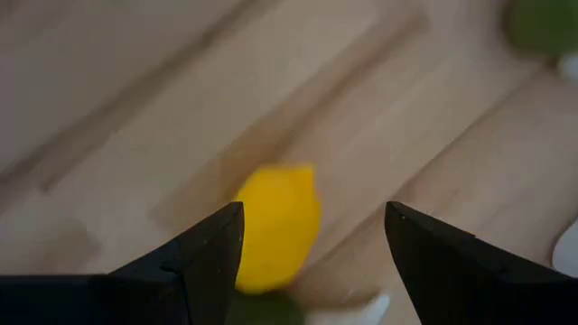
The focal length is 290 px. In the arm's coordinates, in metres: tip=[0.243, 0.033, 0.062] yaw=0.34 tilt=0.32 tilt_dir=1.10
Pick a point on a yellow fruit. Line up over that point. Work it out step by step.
Yellow fruit: at (277, 197)
Going straight down, the gripper lands at: (291, 191)
Error right in the picture ≈ -0.008 m
Error up in the picture ≈ -0.002 m
Picture right, in the arm's axes = (cos(yaw), sin(yaw)) = (cos(0.34), sin(0.34)) = (0.943, 0.333)
Picture up, in the arm's axes = (-sin(yaw), cos(yaw)) = (-0.333, 0.943)
Move = error right × picture right + error up × picture up = -0.008 × (0.943, 0.333) + (-0.002) × (-0.333, 0.943) = (-0.007, -0.005) m
Goal = tip + move = (0.243, 0.033) + (-0.007, -0.005) = (0.236, 0.028) m
Length of the move = √((-0.007)² + (-0.005)²) = 0.009 m
Lined up before moving (within 0.02 m)? 0.009 < 0.02, so yes
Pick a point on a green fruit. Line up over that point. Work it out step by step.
Green fruit: at (540, 19)
Going straight down, the gripper lands at: (291, 191)
Error right in the picture ≈ 0.148 m
Error up in the picture ≈ 0.095 m
Picture right, in the arm's axes = (cos(yaw), sin(yaw)) = (cos(0.34), sin(0.34)) = (0.943, 0.333)
Picture up, in the arm's axes = (-sin(yaw), cos(yaw)) = (-0.333, 0.943)
Move = error right × picture right + error up × picture up = 0.148 × (0.943, 0.333) + 0.095 × (-0.333, 0.943) = (0.108, 0.139) m
Goal = tip + move = (0.243, 0.033) + (0.108, 0.139) = (0.351, 0.172) m
Length of the move = √(0.108² + 0.139²) = 0.176 m
Lined up before moving (within 0.02 m)? 0.176 ≥ 0.02, so no
